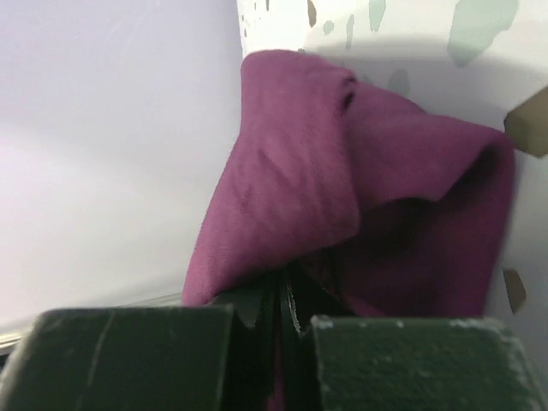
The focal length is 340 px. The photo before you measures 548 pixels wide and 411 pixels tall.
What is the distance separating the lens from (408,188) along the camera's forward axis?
9.2cm

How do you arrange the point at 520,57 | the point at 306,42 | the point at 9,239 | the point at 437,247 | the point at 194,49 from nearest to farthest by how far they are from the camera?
the point at 520,57
the point at 437,247
the point at 306,42
the point at 194,49
the point at 9,239

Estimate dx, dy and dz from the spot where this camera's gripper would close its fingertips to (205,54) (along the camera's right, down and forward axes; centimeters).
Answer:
(-12.5, -28.3, 41.7)

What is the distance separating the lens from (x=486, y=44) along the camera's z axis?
0.290 ft

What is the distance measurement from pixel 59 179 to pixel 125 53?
276 mm

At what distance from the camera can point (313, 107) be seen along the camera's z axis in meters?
0.106

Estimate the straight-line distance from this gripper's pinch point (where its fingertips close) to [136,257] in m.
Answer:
0.729

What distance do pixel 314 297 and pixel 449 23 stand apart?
9.0 cm

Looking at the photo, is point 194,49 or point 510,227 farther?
point 194,49

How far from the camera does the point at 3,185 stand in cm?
61.3

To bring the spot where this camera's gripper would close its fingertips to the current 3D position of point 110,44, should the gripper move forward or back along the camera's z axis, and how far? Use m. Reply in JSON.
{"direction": "forward", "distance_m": 0.379}

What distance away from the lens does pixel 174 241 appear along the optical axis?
0.797m

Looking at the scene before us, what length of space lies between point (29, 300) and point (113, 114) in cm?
50.2

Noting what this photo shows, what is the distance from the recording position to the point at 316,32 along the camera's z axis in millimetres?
206

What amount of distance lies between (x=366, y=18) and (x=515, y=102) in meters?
0.087

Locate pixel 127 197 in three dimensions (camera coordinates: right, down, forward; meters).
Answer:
(-0.320, -0.028, 0.697)

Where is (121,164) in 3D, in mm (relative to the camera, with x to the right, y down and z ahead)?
(-311, -90, 653)

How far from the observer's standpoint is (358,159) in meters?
0.099

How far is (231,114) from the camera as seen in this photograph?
2.104ft

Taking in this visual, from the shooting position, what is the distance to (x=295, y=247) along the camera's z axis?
0.315 ft

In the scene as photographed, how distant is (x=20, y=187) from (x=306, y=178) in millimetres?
724

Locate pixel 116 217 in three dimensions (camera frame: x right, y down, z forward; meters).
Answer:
(-0.353, 0.013, 0.717)

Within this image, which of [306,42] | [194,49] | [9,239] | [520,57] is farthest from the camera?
[9,239]

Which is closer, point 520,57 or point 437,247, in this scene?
point 520,57

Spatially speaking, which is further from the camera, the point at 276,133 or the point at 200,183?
the point at 200,183

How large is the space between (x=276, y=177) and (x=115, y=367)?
0.251 ft

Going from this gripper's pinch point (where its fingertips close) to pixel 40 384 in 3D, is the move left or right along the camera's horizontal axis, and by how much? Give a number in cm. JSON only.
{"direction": "left", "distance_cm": 2.0}
